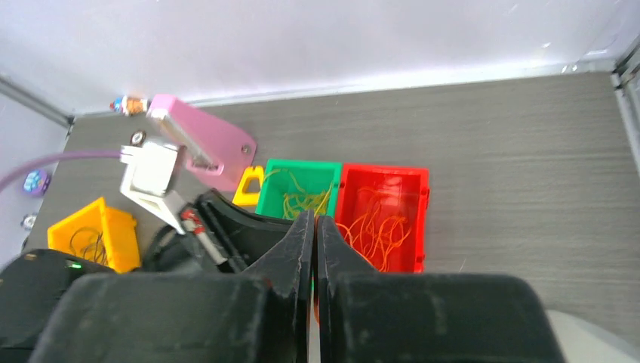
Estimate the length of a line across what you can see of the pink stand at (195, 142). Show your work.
Actual size ≈ 17.3 cm
Edge pixels: (153, 123), (246, 167)
Size in the image = √((246 - 153)² + (167 - 123)²) = 103 px
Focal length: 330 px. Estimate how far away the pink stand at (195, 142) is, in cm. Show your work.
Depth = focal length × actual size / size in the image = 330 × 17.3 / 103 = 55.4 cm
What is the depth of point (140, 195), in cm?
24.4
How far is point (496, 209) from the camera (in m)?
0.475
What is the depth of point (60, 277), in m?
0.197
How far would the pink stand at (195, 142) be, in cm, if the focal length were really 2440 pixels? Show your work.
Depth = focal length × actual size / size in the image = 2440 × 17.3 / 103 = 409.8 cm
